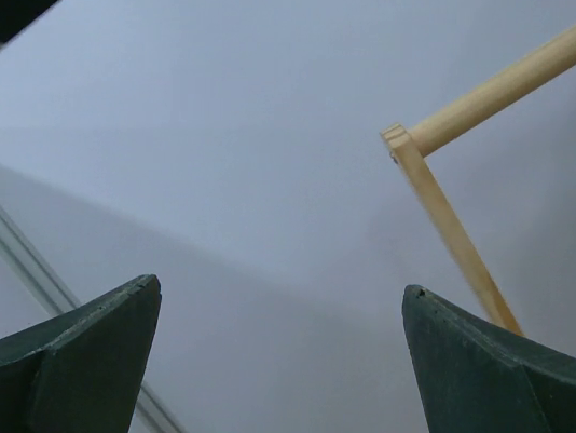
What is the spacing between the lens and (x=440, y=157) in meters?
0.572

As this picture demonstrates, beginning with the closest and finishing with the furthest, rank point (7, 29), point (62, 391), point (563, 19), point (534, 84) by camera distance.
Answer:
point (62, 391) < point (534, 84) < point (563, 19) < point (7, 29)

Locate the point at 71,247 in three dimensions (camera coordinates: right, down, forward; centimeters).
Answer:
(-31.7, 4.6, 60.8)

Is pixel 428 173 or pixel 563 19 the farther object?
pixel 563 19

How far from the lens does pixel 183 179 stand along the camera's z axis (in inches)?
23.10

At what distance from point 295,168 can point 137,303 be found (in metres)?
0.466

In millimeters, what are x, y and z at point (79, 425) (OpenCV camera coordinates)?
(-47, 47, 90)

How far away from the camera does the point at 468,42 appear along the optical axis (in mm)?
544

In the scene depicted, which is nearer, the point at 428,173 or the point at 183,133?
the point at 428,173

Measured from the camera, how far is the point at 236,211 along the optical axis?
59.3cm

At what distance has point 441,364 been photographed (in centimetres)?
11.1

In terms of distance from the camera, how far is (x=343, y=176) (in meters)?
0.580

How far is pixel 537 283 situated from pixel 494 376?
0.609 meters

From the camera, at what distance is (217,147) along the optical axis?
0.577 meters

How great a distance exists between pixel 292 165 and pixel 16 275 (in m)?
0.420

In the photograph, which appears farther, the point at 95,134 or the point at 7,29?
the point at 7,29

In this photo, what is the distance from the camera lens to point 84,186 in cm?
59.1

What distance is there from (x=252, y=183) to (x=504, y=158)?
1.114 feet

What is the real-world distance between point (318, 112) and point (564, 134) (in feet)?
1.065

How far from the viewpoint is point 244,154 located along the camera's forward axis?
57.8 centimetres

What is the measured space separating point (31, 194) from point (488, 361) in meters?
0.652

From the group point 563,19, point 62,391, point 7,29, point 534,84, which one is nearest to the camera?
point 62,391

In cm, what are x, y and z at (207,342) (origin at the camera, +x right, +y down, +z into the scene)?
(-12.3, 19.3, 63.4)
